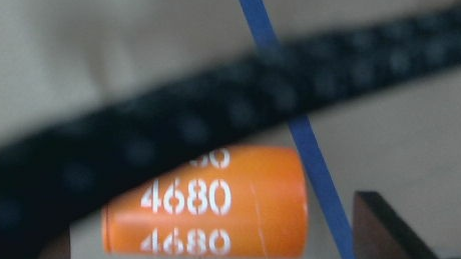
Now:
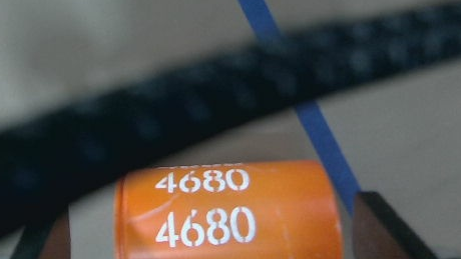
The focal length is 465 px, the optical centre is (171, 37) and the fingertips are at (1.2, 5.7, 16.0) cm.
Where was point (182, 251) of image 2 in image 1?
[163, 216]
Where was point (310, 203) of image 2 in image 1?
[282, 184]
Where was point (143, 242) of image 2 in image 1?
[129, 204]
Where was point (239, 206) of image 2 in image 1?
[218, 180]
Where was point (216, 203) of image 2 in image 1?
[198, 175]
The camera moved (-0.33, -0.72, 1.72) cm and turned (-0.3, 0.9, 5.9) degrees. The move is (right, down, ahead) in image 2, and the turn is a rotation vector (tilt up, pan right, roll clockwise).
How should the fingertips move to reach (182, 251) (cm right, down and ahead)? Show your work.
Match in image 1: (163, 216)
Lens distortion: small
With the camera's turn undone = (163, 216) rotated by (0.3, -0.9, -5.9) degrees = (174, 213)
Disparity in y = 213 - 251 = -38 px
Pixels from centre = 213 - 37 = 176 px
Depth = (focal length · move down - pixels from centre · move ahead) / disparity = (465 · (-0.72) - 176 · 1.72) / (-38) = (-334.8 - 302.72) / (-38) = -637.52 / (-38) = 16.8 cm
Right of the camera = (x - centre x) · depth / focal length = (182 - 171) · 16.8 / 465 = 0.4 cm
Down from the camera = (y - centre y) · depth / focal length = (251 - 37) · 16.8 / 465 = 7.7 cm
Offset = (right, down, depth) - fingertips = (0.4, 7.7, 16.8) - (1.2, 5.7, 16.0) = (-0.8, 2.0, 0.8) cm
Would the fingertips close on that exact spot? no
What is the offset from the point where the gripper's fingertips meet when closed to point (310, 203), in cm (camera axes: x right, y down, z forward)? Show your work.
Match in image 1: (282, 184)
Lens distortion: small
With the camera's turn undone = (282, 184) rotated by (0.3, -0.9, -5.9) degrees = (288, 169)
Disparity in y = 169 - 203 = -34 px
Pixels from centre = 169 - 37 = 132 px
Depth = (focal length · move down - pixels from centre · move ahead) / disparity = (465 · (-0.72) - 132 · 1.72) / (-34) = (-334.8 - 227.04) / (-34) = -561.84 / (-34) = 16.5 cm
Right of the camera = (x - centre x) · depth / focal length = (310 - 171) · 16.5 / 465 = 4.9 cm
Down from the camera = (y - centre y) · depth / focal length = (203 - 37) · 16.5 / 465 = 5.9 cm
Offset = (right, down, depth) - fingertips = (4.9, 5.9, 16.5) - (1.2, 5.7, 16.0) = (3.7, 0.2, 0.5) cm
Would the fingertips close on that exact spot? maybe
